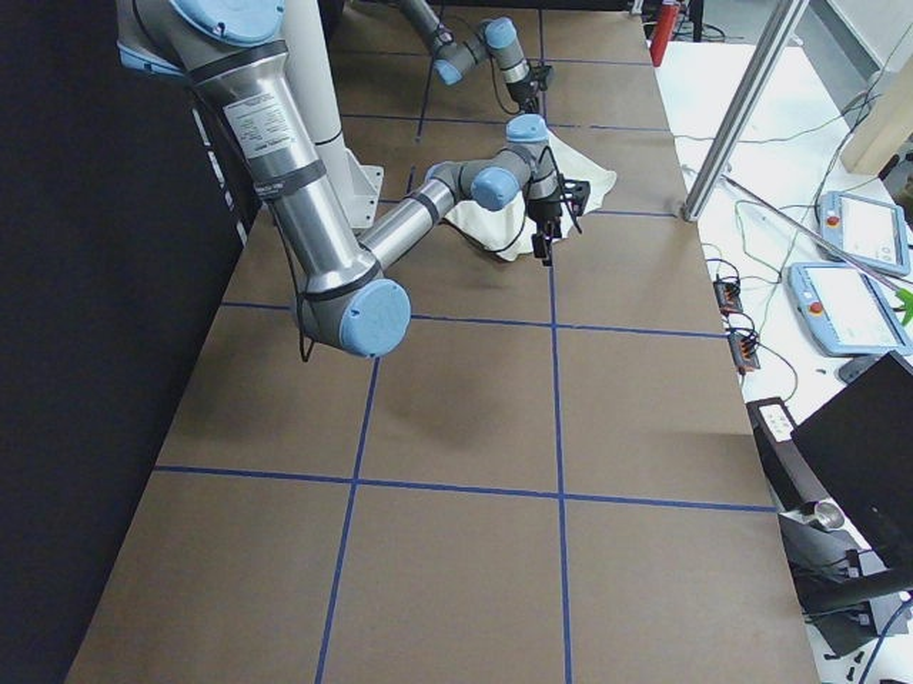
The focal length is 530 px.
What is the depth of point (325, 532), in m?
0.968
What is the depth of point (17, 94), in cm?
70.4
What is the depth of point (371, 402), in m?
1.119
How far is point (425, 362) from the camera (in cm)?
117.5
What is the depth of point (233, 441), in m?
1.067
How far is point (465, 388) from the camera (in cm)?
114.1
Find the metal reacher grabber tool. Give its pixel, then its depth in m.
(903, 305), 1.329 m
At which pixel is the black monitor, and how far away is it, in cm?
(862, 439), 86.0 cm
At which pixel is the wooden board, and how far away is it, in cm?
(886, 131), 160.0 cm
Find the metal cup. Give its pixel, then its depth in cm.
(830, 515), 106.2 cm
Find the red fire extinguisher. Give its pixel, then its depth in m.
(666, 24), 1.968 m
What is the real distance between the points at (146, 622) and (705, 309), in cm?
130.0
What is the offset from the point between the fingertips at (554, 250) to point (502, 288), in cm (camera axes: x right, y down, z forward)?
-10.9, 8.0, 9.5
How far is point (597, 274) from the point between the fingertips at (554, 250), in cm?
18.3
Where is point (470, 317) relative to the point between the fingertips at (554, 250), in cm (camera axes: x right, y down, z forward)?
-19.2, 15.2, 4.3
